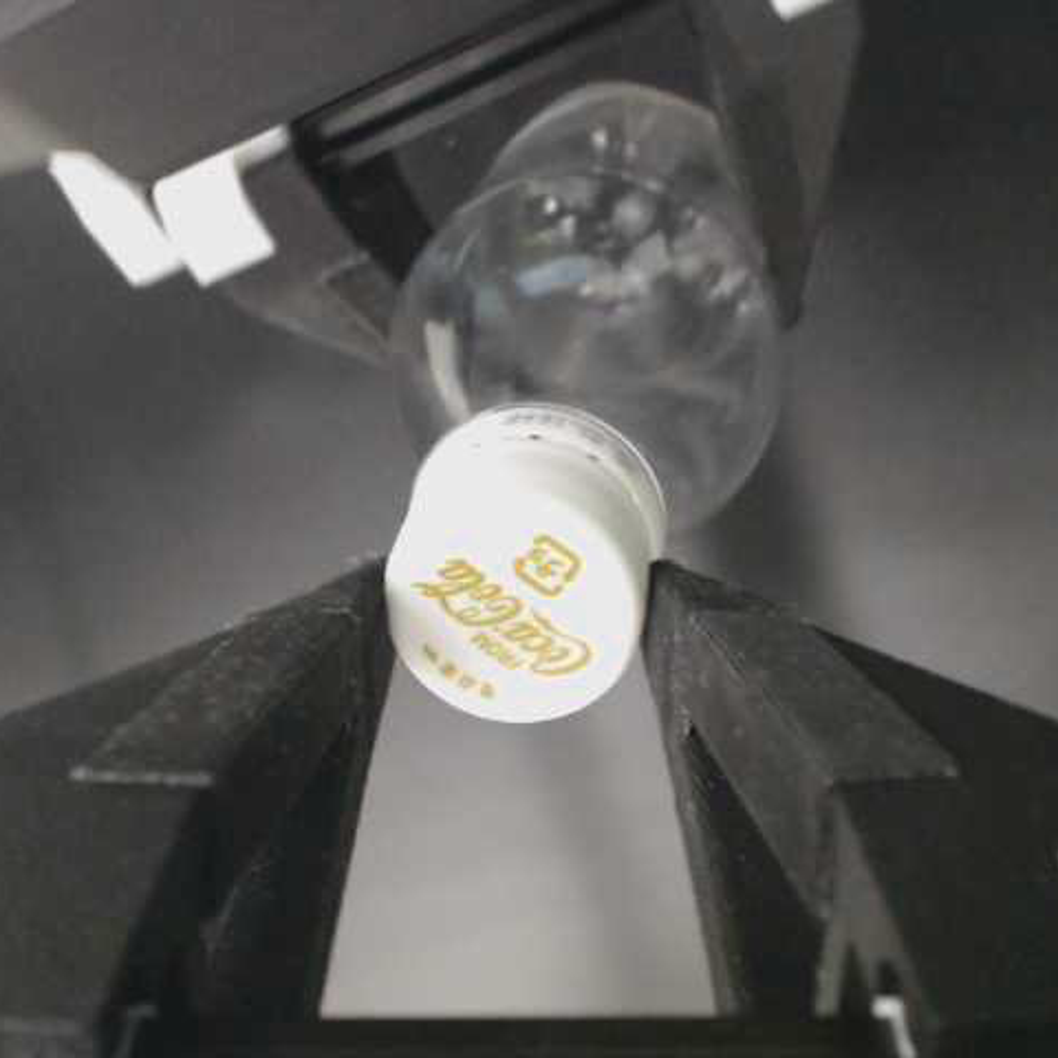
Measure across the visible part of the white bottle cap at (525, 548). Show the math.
Physical size: about 3.9 cm
Opposite edges: (484, 717), (561, 407)
Size in pixels = sqrt((561 - 484)^2 + (717 - 407)^2) = 319 px
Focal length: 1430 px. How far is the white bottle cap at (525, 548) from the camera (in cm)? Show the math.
Depth = focal length * physical size / size in pixels = 1430 * 3.9 / 319 = 17.5 cm
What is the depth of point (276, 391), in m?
0.370
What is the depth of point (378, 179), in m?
0.269
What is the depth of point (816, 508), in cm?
35.8
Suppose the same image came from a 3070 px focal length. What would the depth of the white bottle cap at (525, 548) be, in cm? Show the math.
Depth = focal length * physical size / size in pixels = 3070 * 3.9 / 319 = 37.5 cm
